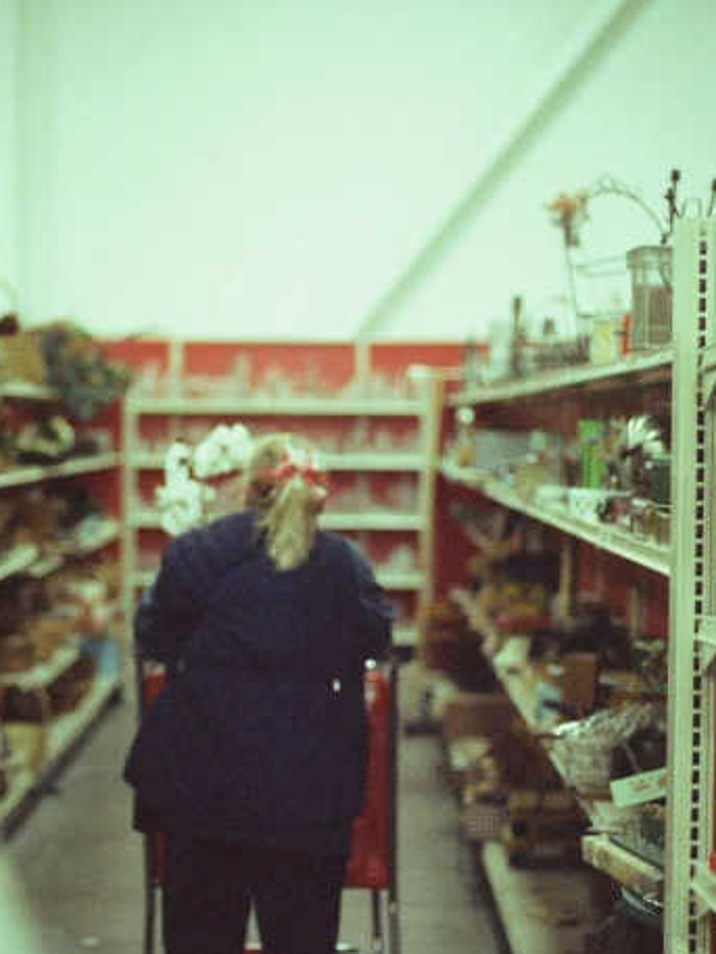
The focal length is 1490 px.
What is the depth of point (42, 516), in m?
7.38
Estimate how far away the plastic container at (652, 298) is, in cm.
320.5
